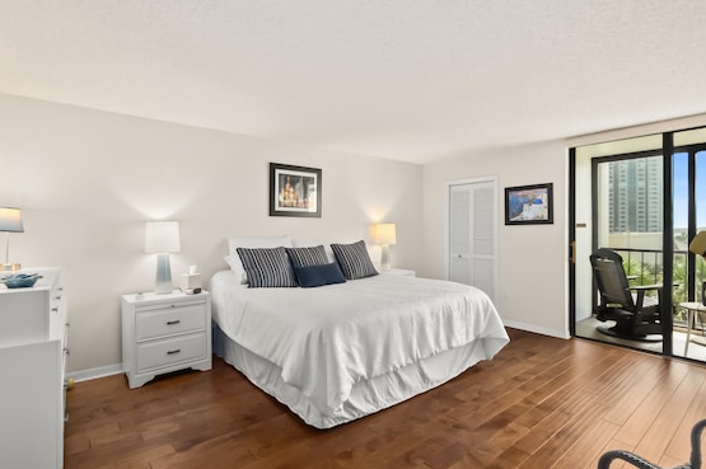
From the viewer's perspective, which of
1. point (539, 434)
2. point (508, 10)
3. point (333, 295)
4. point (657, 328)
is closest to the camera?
point (508, 10)

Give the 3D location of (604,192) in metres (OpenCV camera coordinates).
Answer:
(3.30, -0.55, 4.71)

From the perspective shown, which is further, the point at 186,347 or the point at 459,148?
the point at 459,148

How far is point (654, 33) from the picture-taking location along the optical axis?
1961 millimetres

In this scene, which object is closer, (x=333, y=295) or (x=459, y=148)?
(x=333, y=295)

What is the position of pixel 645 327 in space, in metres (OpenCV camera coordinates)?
(3.32, 1.06, 4.06)

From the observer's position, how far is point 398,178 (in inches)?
220

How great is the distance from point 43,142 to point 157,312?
1.65 m

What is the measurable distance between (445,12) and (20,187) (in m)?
3.35

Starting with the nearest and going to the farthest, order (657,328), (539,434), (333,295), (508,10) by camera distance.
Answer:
(508,10) < (539,434) < (333,295) < (657,328)

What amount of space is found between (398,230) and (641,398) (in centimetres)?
350

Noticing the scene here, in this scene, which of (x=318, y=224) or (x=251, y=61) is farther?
(x=318, y=224)

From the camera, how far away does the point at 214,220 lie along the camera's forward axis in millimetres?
3828

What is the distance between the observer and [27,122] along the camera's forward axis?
2.89 m

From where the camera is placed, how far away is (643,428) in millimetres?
2284

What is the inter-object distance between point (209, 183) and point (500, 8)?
10.1ft

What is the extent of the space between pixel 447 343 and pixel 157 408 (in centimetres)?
222

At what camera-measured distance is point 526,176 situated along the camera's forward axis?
15.1ft

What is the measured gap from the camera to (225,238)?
391cm

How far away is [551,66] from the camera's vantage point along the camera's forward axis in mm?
2375

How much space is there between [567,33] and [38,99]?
151 inches

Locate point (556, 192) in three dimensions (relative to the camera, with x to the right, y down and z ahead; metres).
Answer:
(2.43, -0.50, 4.30)

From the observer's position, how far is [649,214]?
415 cm
